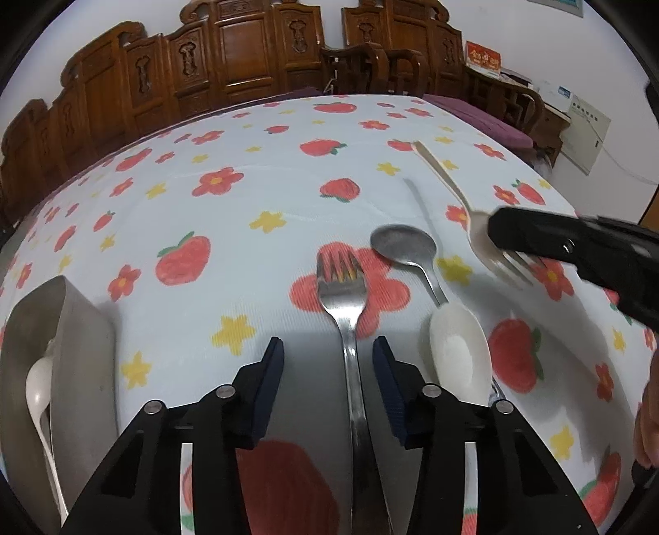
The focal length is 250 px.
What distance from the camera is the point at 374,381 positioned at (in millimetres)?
119

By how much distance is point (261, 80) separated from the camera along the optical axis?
0.799 metres

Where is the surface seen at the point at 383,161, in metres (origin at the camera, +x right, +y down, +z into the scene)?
(0.058, -0.127, 0.247)

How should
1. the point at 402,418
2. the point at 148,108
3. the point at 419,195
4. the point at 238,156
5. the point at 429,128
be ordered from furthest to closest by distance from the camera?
the point at 148,108 → the point at 429,128 → the point at 238,156 → the point at 419,195 → the point at 402,418

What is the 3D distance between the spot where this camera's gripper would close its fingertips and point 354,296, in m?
0.031

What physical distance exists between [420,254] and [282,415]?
128 millimetres

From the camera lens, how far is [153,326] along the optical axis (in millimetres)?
135

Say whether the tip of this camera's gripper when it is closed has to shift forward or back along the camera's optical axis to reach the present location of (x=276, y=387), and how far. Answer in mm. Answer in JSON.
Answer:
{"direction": "back", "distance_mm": 28}

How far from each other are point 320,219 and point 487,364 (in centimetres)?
15.1

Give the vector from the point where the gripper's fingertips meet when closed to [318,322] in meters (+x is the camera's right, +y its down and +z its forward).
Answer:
(-0.006, -0.011, 0.008)

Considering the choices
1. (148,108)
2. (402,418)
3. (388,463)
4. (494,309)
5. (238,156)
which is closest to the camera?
(402,418)

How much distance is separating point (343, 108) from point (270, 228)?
33.9cm

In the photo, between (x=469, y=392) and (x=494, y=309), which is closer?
(x=469, y=392)

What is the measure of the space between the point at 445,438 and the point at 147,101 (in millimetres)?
1322

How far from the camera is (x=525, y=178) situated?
257 mm

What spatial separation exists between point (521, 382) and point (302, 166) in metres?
0.262

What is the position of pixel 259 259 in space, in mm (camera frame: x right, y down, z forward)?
(-47, -14, 166)

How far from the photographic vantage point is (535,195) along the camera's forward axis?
0.232m

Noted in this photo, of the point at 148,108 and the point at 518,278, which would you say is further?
the point at 148,108

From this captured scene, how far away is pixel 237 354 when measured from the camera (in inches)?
4.99

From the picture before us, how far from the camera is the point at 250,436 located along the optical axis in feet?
0.209

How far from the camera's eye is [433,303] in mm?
145

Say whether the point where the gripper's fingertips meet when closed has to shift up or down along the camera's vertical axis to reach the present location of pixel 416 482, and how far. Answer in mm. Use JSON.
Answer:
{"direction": "down", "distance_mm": 61}

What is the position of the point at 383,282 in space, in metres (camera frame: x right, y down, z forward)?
(0.034, 0.002, 0.154)

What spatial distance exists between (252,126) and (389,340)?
1.199 feet

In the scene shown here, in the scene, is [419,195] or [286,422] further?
[419,195]

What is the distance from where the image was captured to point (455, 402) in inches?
2.71
